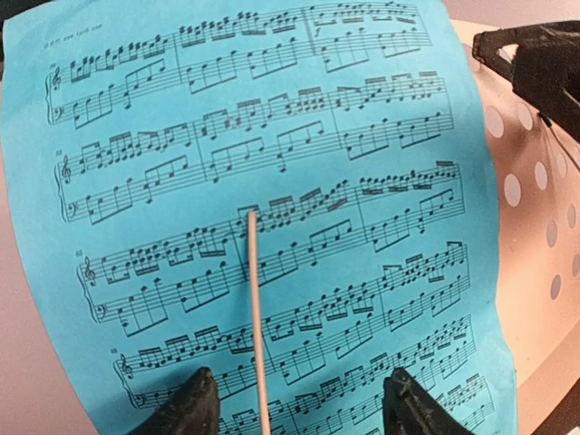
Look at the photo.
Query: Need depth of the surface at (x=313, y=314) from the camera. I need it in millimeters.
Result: 115 mm
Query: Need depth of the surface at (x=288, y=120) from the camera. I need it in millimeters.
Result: 111 mm
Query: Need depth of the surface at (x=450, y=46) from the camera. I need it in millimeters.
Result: 127 mm
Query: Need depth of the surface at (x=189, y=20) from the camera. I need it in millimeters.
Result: 98 mm
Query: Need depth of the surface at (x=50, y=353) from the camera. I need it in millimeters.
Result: 82 mm
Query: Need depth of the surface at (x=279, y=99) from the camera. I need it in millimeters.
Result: 110 mm
